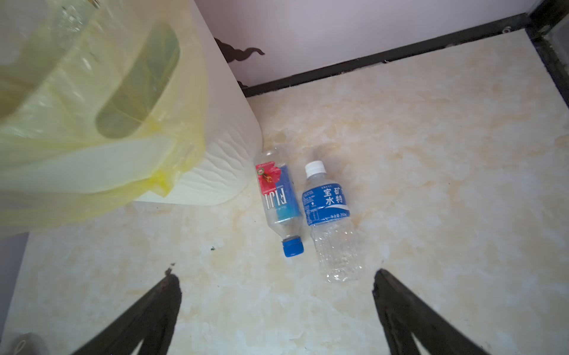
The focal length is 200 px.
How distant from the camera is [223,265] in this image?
1.173ft

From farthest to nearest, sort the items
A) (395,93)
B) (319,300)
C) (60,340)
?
(60,340) > (395,93) > (319,300)

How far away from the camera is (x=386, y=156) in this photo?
1.091 feet

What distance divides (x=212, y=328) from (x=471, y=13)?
2.240 feet

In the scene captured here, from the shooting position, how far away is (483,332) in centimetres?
24.9

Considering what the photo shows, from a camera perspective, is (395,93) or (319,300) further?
(395,93)

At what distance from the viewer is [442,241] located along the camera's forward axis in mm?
283

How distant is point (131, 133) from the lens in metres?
0.146

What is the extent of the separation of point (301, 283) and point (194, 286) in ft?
0.637

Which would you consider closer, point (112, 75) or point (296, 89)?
point (112, 75)

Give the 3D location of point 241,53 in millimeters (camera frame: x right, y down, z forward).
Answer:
(-69, -218, 403)

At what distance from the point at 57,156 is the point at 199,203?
22.6 cm

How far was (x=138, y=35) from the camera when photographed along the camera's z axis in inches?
4.91

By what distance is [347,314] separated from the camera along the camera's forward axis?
29.1cm

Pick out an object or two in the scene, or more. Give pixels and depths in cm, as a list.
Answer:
- blue cap (293, 247): 29.7 cm
- bin (221, 154): 25.9 cm
- white cap (315, 169): 31.5 cm

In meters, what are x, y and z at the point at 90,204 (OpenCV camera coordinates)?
(-0.164, 0.030, 0.176)

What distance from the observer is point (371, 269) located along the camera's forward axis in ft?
0.975

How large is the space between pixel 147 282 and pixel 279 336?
0.270m
